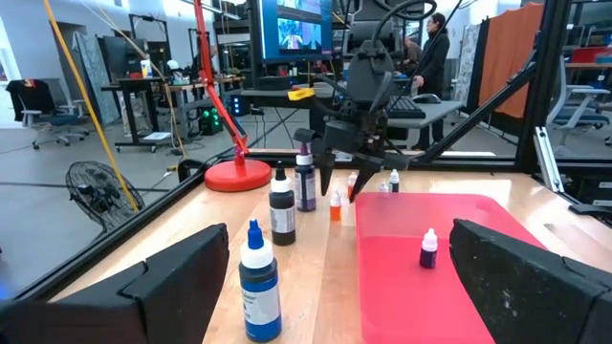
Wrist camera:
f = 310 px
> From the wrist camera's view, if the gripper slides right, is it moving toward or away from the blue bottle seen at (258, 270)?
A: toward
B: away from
B
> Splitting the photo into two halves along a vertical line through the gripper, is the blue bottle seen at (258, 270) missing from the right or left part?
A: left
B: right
B
